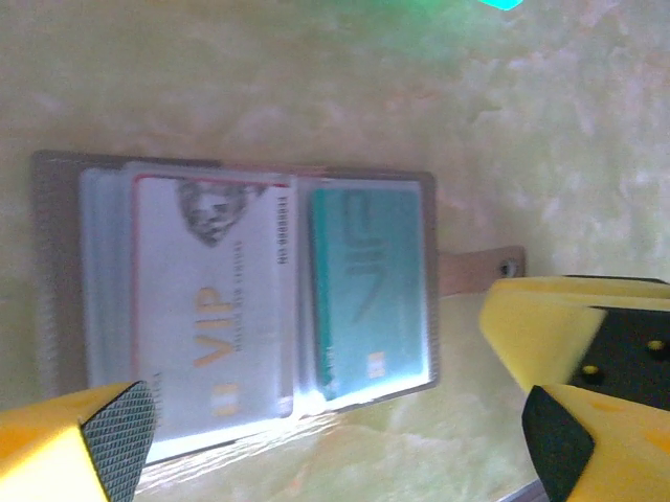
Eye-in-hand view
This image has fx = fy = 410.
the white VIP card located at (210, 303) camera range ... 14.0 cm
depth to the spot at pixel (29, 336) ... 12.6 cm
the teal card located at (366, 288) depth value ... 17.5 cm
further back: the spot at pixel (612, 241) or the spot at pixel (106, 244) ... the spot at pixel (612, 241)
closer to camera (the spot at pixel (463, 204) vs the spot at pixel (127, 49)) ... the spot at pixel (127, 49)
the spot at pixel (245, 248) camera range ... 14.6 cm
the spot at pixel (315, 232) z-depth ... 16.3 cm
